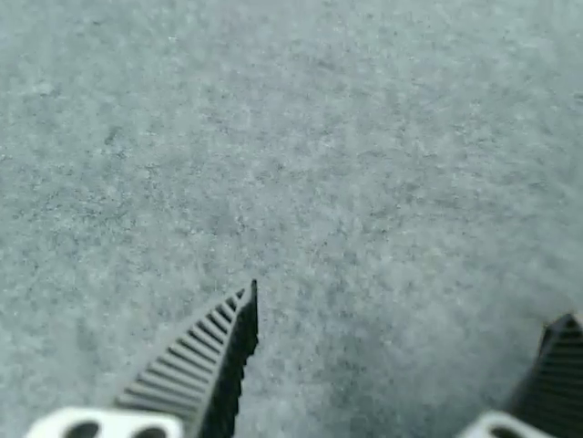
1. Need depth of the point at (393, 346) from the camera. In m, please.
The distance from the camera to the point at (393, 346) is 0.192 metres.
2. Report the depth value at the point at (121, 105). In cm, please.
Seen from the camera, the point at (121, 105) lies at a depth of 28.9 centimetres.
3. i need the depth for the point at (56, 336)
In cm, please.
In camera coordinates, the point at (56, 336) has a depth of 20.7 centimetres.
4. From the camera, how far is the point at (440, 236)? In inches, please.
Looking through the camera, the point at (440, 236) is about 8.6 inches away.
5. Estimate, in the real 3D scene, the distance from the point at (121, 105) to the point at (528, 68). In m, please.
Measured point to point, the point at (121, 105) and the point at (528, 68) are 0.281 metres apart.
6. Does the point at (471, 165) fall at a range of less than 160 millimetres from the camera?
nope
